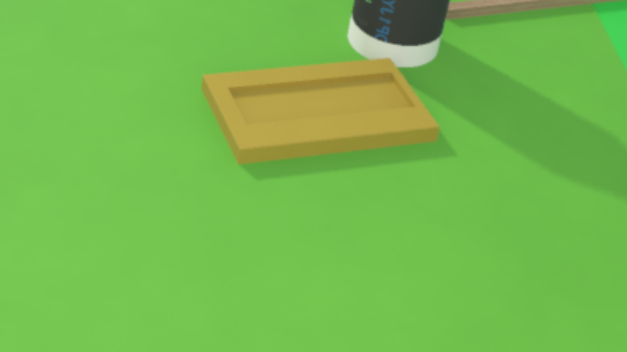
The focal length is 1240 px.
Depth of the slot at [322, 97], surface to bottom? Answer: 0.4 cm.
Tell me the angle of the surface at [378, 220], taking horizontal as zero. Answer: 0°.
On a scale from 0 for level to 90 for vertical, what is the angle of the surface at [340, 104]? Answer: 0°.
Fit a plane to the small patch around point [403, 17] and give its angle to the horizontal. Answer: 90°.
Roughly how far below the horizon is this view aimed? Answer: 38°.
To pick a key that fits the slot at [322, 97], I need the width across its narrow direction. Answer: 3.3 cm.
